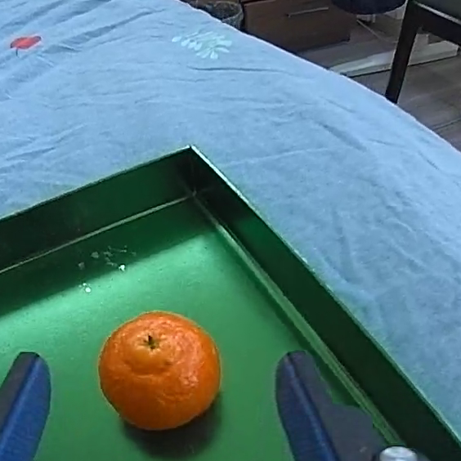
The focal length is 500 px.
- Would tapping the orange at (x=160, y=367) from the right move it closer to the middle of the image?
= no
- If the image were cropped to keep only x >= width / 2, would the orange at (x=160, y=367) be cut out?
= yes
